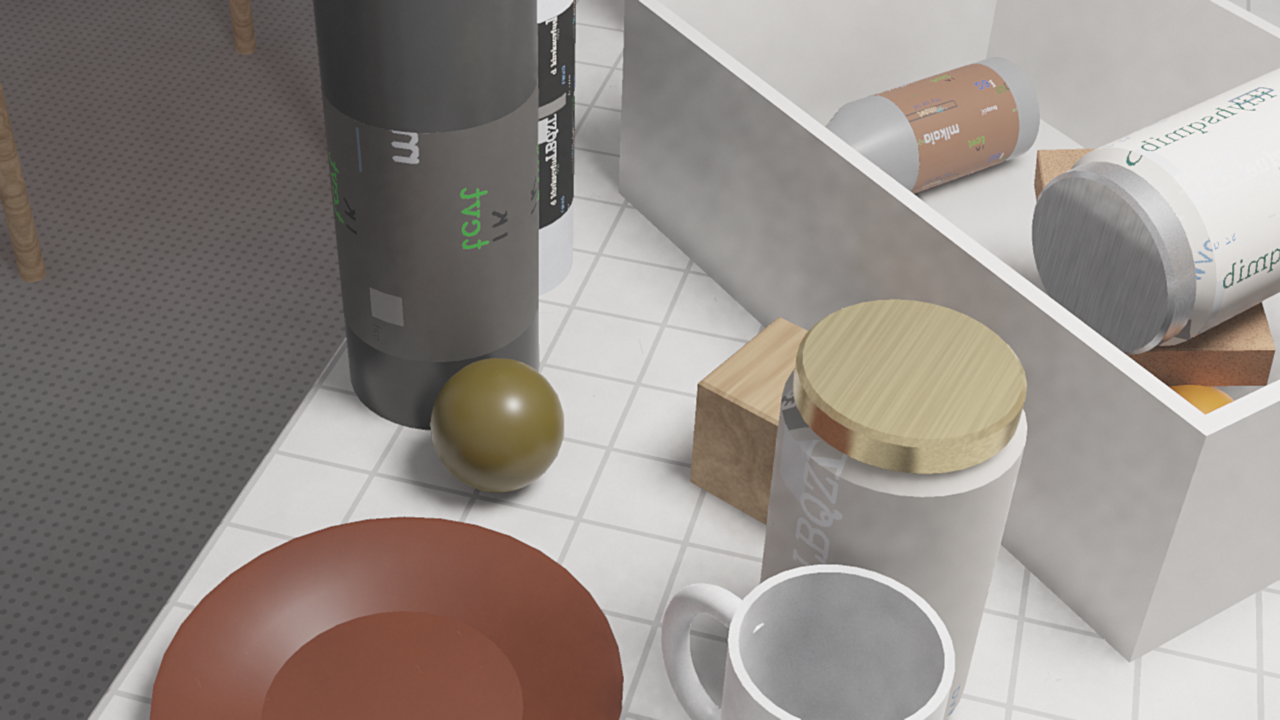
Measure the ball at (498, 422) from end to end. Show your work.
Real size ≈ 5.5 cm
Edges: (498, 358), (498, 491)
Apparent size = 491 - 358 = 133 px
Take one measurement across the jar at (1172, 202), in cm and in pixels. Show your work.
Real size ≈ 8.1 cm
Edges: (1140, 129), (1224, 320)
Apparent size = √((1224 - 1140)² + (320 - 129)²) = 209 px
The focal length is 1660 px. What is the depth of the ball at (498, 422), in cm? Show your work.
Distance from the camera = focal length × real size / apparent size = 1660 × 5.5 / 133 = 68.6 cm
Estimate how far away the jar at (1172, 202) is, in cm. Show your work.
Distance from the camera = focal length × real size / apparent size = 1660 × 8.1 / 209 = 64.3 cm
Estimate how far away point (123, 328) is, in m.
1.767
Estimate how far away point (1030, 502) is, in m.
0.671
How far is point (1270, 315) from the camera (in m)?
0.824
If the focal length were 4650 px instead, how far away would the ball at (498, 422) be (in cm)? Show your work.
Distance from the camera = focal length × real size / apparent size = 4650 × 5.5 / 133 = 192.3 cm
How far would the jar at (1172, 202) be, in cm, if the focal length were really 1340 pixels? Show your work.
Distance from the camera = focal length × real size / apparent size = 1340 × 8.1 / 209 = 51.9 cm
